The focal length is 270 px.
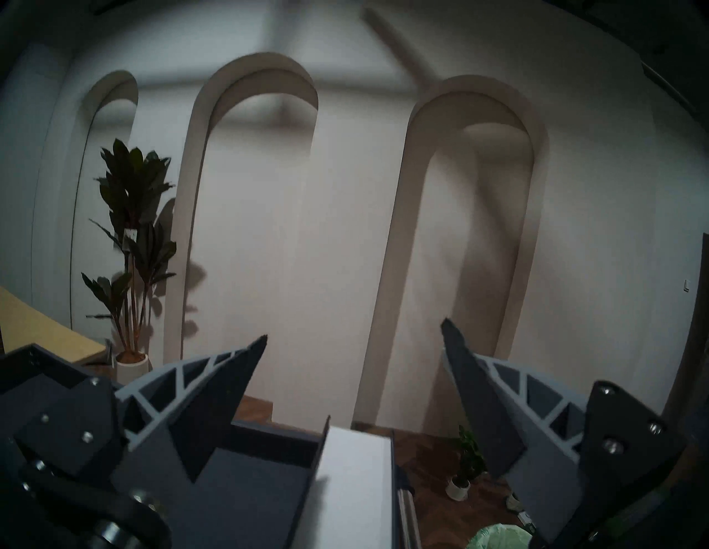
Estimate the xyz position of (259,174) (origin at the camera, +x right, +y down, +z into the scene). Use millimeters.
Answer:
(-576, -643, 1653)

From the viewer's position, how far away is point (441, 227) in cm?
157.7

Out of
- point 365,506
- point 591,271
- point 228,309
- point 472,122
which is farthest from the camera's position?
point 228,309

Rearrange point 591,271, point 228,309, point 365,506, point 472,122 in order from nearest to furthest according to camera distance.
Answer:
1. point 365,506
2. point 591,271
3. point 472,122
4. point 228,309

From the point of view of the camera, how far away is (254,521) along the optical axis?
26.9 cm

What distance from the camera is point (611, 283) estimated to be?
4.301 feet

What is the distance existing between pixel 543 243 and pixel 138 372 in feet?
8.183

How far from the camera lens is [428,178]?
1556mm

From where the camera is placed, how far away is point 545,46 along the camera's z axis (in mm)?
1217

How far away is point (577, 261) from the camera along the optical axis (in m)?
1.326

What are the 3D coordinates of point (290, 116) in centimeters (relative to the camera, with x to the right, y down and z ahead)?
(-37.3, -99.8, 159.7)

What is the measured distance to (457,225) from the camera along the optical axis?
156.7cm

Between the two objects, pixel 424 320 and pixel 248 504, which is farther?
pixel 424 320

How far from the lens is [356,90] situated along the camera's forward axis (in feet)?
4.471

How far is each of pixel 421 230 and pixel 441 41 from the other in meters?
1.080

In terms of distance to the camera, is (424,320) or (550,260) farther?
(424,320)

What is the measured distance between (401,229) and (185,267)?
1.441 meters

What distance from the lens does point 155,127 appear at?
1.493 m

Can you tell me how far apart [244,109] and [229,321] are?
1.406 m

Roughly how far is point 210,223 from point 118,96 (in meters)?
1.444

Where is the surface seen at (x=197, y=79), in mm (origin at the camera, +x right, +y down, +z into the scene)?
(-951, -1216, 1439)

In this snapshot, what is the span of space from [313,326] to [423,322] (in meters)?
0.665

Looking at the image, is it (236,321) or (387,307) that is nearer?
(387,307)
